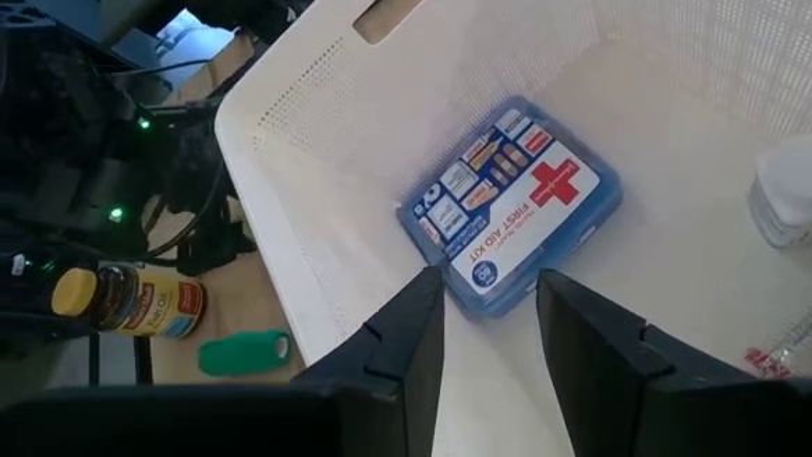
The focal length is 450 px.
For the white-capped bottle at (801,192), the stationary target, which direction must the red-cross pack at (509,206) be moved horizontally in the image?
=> right
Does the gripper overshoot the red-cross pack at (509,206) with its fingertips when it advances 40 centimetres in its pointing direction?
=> Yes.
